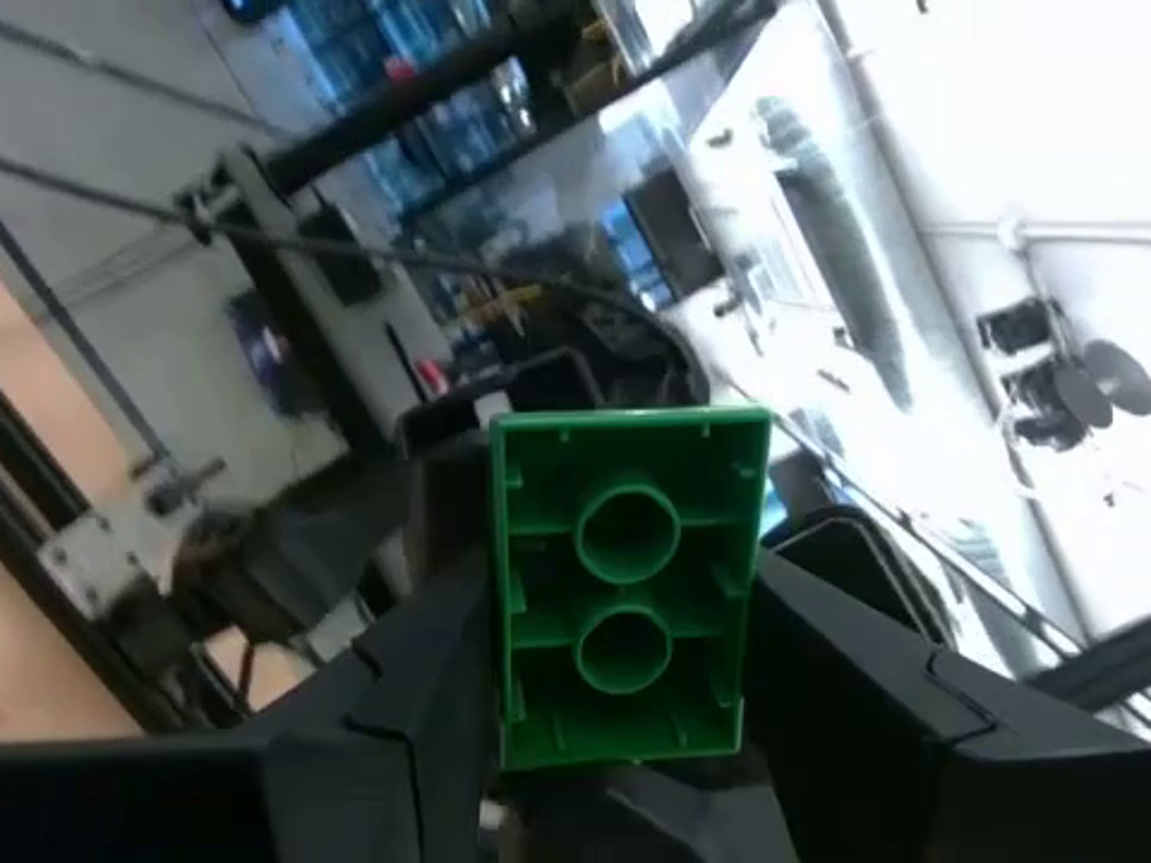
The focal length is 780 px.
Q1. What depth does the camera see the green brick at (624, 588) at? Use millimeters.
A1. 99 millimeters

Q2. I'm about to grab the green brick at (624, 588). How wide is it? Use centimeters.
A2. 3.1 centimeters

